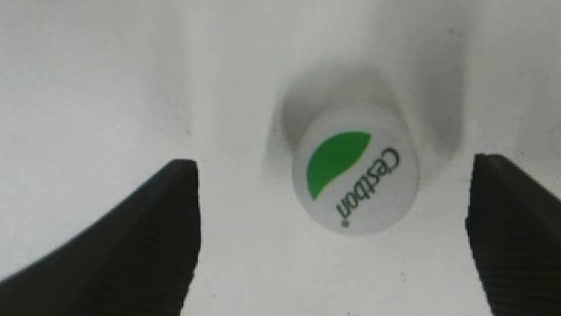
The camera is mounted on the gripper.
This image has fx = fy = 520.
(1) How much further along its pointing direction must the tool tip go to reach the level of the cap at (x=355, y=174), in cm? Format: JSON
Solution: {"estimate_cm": 0.6}
